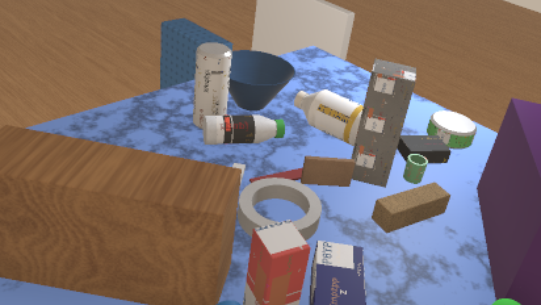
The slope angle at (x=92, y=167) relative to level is 0°.
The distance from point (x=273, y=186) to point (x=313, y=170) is 0.07 m.
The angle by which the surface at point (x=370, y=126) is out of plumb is 0°.
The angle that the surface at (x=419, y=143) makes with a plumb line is 89°.
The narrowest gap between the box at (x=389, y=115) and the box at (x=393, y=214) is 0.05 m.
